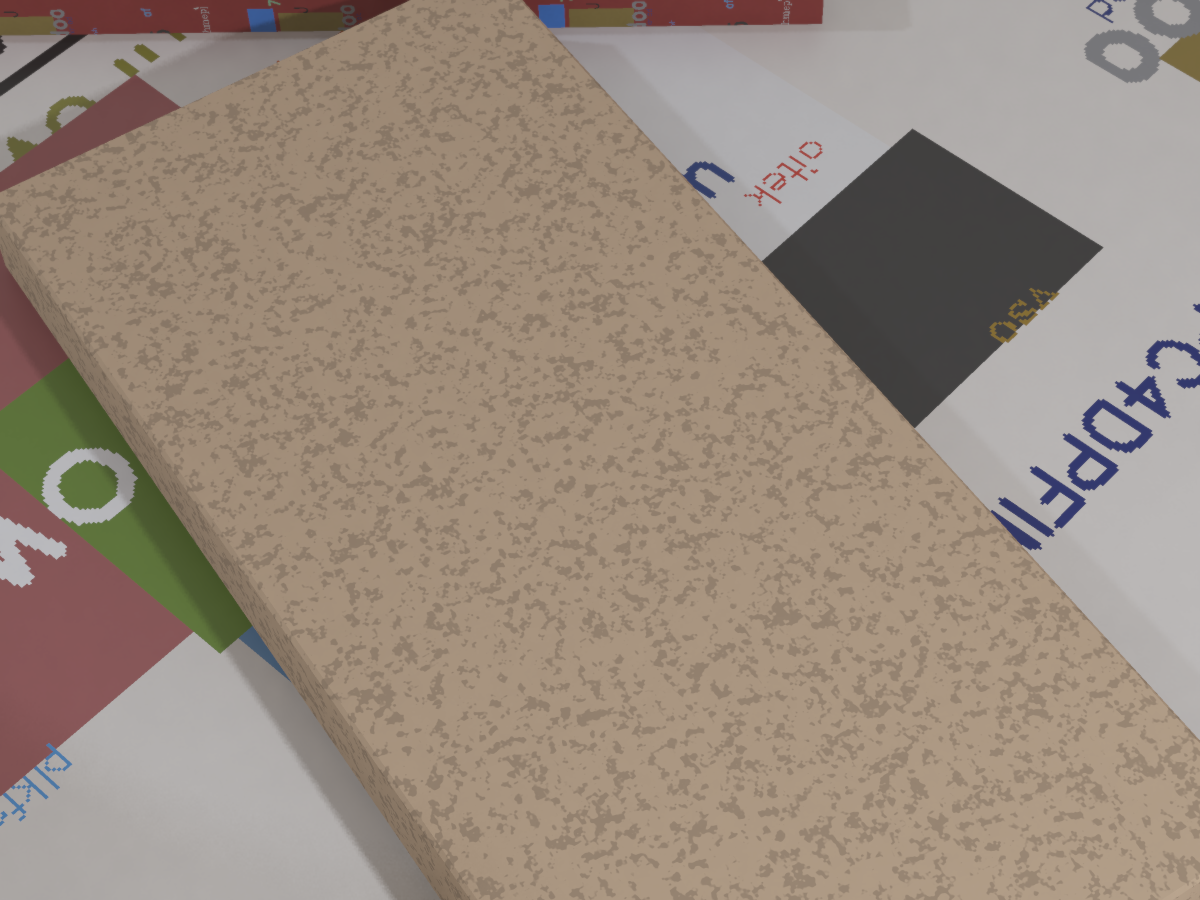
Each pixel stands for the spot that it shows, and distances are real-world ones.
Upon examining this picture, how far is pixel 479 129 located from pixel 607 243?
0.04 metres

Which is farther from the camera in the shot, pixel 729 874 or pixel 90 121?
pixel 90 121

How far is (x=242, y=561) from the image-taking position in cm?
47.4

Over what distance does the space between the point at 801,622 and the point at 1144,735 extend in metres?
0.06

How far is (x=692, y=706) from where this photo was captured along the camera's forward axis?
0.45 m

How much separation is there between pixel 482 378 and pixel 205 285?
0.06 metres

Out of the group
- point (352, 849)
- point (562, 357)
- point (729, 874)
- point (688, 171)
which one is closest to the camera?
point (729, 874)

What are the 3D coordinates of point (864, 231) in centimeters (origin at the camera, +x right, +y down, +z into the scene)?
(5.5, -4.5, 54.6)

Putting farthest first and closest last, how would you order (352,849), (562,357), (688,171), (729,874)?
(688,171)
(562,357)
(352,849)
(729,874)

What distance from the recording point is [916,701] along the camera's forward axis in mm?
454

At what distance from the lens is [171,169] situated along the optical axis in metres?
0.53

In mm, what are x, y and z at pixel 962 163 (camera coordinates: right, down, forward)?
(76, -60, 556)

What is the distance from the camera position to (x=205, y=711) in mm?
482

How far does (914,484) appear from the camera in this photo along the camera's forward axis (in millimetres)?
481

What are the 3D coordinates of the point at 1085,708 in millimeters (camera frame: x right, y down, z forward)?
(83, 44, 452)

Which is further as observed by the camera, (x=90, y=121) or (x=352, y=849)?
(x=90, y=121)

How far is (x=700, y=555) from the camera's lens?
18.61 inches

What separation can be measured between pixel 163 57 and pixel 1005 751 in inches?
9.93

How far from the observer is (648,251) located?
0.52m

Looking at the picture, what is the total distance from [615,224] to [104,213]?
0.334 feet

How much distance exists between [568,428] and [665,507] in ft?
0.08

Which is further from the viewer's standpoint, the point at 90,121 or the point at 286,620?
the point at 90,121

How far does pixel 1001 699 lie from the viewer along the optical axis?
0.45 meters
